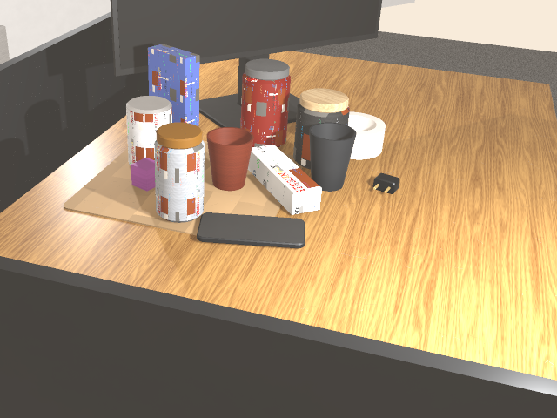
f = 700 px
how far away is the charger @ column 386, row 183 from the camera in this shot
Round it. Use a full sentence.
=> The depth of the charger @ column 386, row 183 is 114 cm.
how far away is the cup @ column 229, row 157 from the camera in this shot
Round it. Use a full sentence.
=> The depth of the cup @ column 229, row 157 is 108 cm.
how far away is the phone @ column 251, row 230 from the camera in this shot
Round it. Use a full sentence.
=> The depth of the phone @ column 251, row 230 is 100 cm.
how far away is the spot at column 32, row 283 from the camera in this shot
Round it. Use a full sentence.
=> The depth of the spot at column 32, row 283 is 69 cm.
